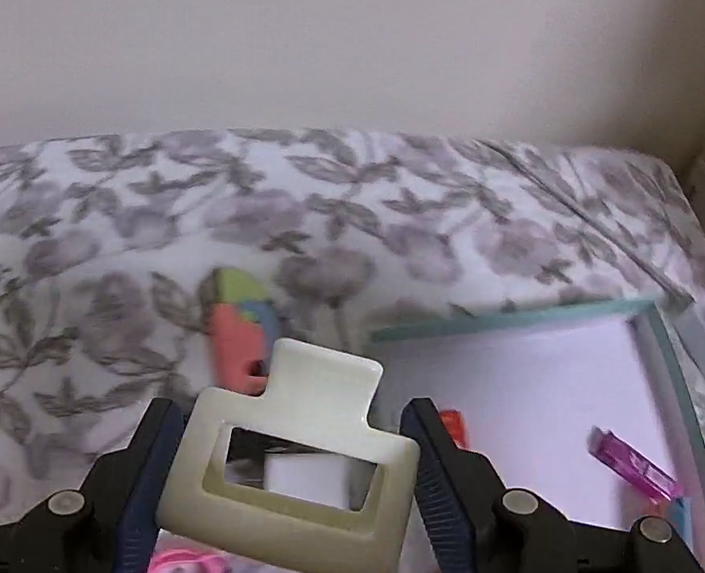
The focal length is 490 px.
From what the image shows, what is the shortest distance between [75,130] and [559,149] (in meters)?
0.50

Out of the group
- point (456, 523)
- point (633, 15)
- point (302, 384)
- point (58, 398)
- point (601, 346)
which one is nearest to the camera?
point (456, 523)

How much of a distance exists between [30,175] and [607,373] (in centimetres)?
52.2

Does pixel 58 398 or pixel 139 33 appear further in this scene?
pixel 139 33

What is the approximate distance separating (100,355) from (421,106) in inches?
13.96

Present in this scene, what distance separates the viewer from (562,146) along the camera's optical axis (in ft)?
1.54

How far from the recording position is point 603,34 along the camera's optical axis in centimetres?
38.9

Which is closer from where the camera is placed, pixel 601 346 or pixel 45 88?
pixel 601 346

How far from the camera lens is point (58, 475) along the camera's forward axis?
24.9 centimetres

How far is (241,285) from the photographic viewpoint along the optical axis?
12.87 inches

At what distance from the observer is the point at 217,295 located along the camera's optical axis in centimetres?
33.2

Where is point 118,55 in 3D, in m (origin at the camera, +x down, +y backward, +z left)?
(-0.210, -0.369, 0.205)

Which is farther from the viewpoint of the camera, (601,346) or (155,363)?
(601,346)

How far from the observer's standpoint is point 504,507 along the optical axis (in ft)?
0.24

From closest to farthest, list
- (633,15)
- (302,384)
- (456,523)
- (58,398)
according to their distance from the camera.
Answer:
(456,523)
(302,384)
(58,398)
(633,15)

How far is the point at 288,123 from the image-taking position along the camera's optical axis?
444mm

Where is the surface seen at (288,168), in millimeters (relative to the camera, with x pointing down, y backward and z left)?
(-100, -406, 53)

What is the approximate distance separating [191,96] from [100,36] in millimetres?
105

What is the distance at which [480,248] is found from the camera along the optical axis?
14.84 inches

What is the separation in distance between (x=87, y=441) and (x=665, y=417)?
0.41m

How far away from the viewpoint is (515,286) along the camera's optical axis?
36.0 centimetres

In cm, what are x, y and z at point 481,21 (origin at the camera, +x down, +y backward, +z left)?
(-23.2, -38.1, -12.2)

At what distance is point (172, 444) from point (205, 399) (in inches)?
0.51
